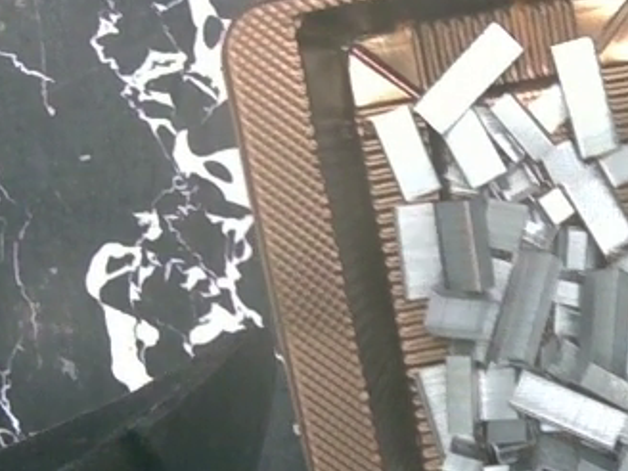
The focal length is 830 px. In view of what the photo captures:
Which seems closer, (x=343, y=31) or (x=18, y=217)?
(x=343, y=31)

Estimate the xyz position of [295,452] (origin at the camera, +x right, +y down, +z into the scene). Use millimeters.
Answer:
(-5, 72, 283)

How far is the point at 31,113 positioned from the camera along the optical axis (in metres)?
0.284

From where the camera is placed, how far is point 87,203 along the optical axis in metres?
0.285

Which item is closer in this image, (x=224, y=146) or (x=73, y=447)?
(x=73, y=447)

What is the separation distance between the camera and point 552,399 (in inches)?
9.70

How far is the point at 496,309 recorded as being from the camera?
9.68 inches

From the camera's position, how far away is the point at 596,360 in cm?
24.1

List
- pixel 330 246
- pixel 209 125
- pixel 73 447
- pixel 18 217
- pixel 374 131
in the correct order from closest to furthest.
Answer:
pixel 73 447
pixel 330 246
pixel 374 131
pixel 209 125
pixel 18 217

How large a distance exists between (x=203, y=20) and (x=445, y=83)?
78 millimetres

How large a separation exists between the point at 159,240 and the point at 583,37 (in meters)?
0.147

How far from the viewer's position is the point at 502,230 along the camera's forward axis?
9.56 inches

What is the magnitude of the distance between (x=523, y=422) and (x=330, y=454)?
0.215 feet

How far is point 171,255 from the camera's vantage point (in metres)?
0.281

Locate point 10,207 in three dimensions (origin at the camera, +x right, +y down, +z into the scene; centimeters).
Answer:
(-9.5, -0.9, 29.1)

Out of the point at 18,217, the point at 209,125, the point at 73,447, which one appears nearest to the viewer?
the point at 73,447

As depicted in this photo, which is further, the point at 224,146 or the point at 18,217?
the point at 18,217

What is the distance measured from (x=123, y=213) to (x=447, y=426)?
4.85 inches

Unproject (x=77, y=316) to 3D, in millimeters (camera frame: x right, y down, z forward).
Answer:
(-75, 27, 292)

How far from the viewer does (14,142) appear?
11.30 inches

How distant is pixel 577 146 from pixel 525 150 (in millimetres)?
15

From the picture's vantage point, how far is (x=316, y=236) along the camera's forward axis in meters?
0.218

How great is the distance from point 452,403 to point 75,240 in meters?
0.132
